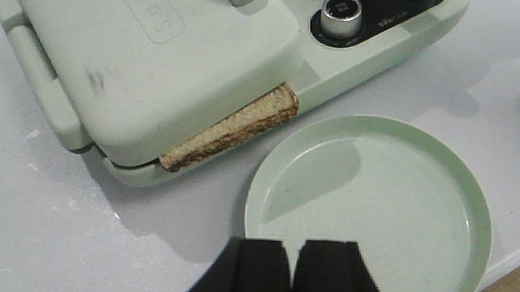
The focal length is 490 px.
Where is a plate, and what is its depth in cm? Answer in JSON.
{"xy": [370, 180], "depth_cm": 40.1}
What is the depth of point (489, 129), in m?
0.433
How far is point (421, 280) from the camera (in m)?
0.359
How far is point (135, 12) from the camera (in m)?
0.356
